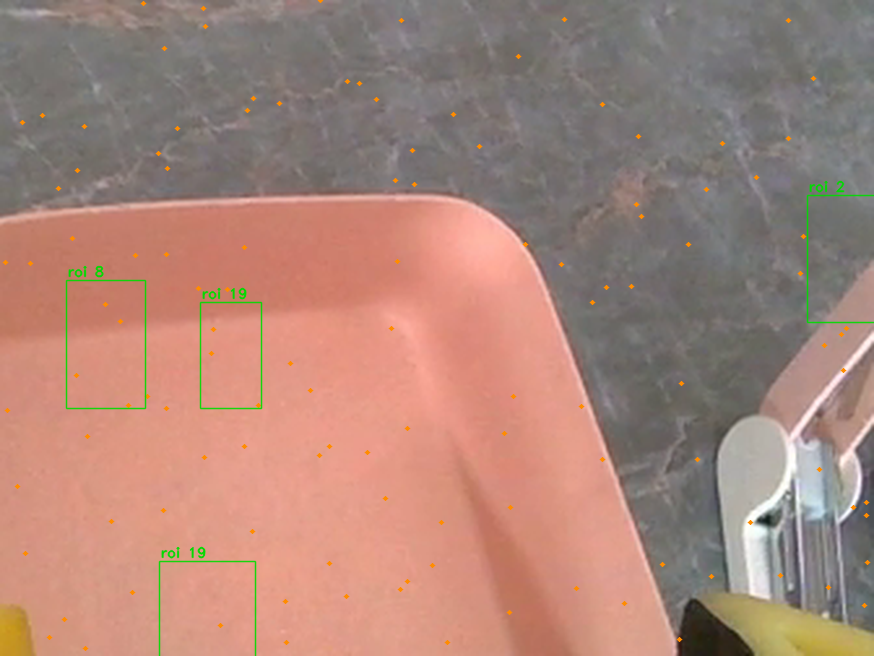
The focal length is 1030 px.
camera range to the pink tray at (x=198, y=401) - 23cm
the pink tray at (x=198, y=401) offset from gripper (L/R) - Left 3cm
